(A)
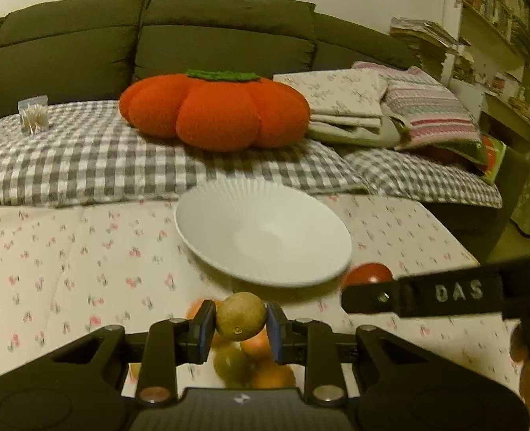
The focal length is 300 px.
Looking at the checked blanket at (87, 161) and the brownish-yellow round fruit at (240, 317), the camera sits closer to the brownish-yellow round fruit.
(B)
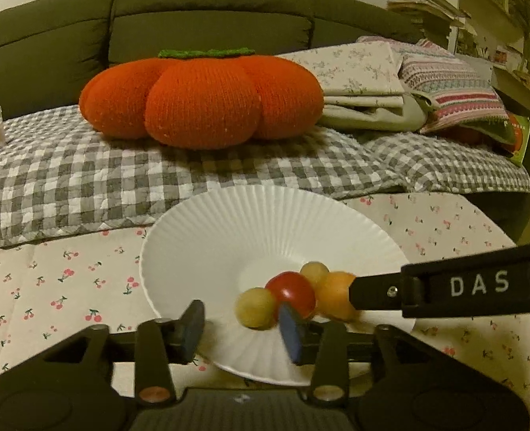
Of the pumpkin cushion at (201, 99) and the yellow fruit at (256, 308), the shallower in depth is the yellow fruit.
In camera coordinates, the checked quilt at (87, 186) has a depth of 270mm.
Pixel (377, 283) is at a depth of 138mm.
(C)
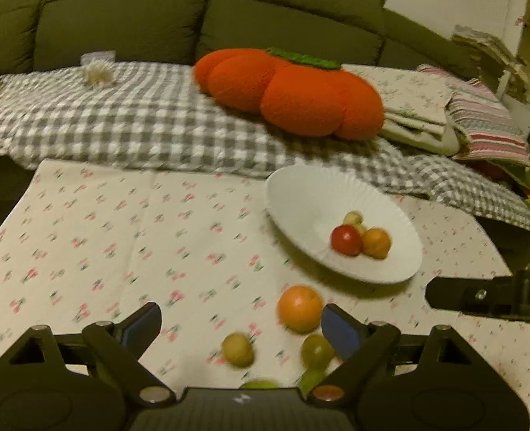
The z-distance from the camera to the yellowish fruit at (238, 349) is 200mm.
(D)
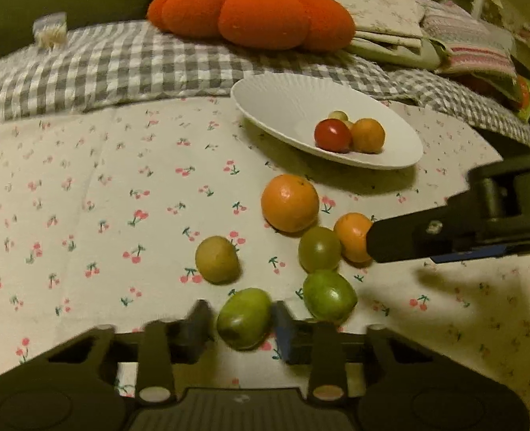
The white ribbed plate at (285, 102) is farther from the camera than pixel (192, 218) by 120mm.
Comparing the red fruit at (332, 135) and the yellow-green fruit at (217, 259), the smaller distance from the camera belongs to the yellow-green fruit.
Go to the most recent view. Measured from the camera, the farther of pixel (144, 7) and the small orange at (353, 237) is pixel (144, 7).
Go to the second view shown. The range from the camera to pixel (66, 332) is 169mm.
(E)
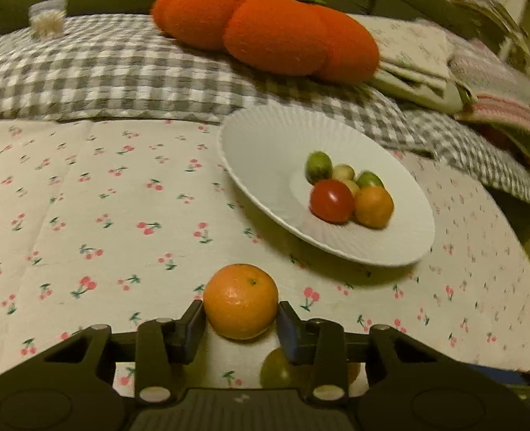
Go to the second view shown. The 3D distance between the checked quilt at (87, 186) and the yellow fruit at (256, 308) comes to 222mm.
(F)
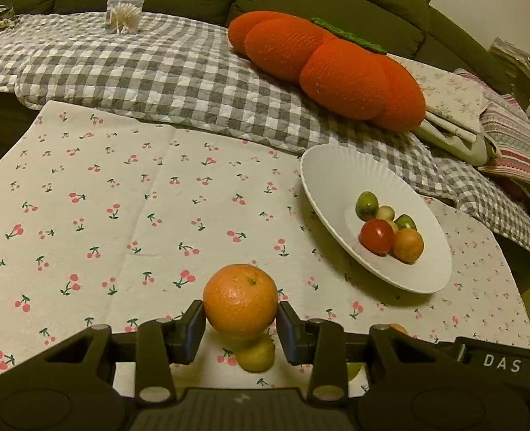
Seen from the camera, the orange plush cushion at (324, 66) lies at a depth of 339mm.
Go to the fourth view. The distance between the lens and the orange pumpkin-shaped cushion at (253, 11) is 323mm.
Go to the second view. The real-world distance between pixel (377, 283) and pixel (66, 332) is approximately 211mm.
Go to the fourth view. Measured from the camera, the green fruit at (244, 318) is 132mm away.
